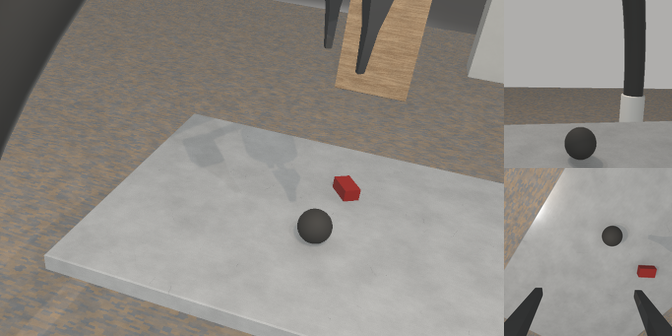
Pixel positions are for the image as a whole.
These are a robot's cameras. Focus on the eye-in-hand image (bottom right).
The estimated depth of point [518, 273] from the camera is 51.8 cm.
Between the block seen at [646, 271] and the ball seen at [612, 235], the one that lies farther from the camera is the block.
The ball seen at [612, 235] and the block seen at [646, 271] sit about 17.2 cm from each other.
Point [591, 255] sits 48.8 cm from the camera.
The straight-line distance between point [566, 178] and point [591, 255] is 22.6 cm.
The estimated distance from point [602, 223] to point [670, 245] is 21.5 cm.
